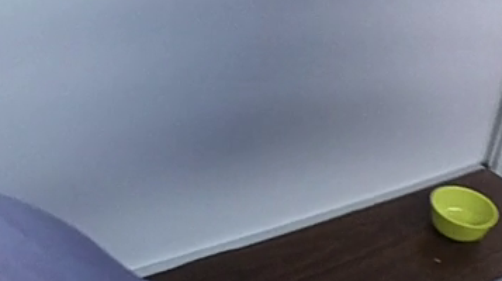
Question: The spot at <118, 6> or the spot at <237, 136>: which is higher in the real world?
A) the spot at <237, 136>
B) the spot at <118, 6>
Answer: B

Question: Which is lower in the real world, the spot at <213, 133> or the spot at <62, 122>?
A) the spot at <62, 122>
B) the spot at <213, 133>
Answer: B

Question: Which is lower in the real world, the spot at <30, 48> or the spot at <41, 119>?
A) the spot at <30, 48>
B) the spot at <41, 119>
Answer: B

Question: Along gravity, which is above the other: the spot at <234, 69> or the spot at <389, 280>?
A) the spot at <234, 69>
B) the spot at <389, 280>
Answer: A

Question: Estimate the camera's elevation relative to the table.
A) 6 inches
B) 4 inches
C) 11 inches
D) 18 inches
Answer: D

